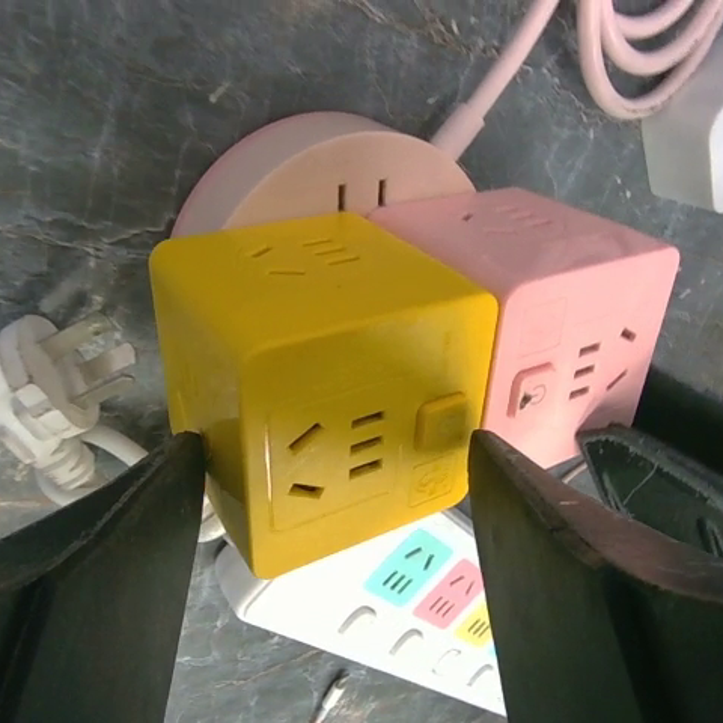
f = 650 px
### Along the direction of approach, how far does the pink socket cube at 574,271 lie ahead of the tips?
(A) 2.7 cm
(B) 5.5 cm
(A) 2.7 cm

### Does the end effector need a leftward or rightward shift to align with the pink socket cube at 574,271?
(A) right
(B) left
(A) right

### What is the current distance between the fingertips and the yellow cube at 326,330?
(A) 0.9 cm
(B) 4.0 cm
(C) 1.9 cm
(B) 4.0 cm

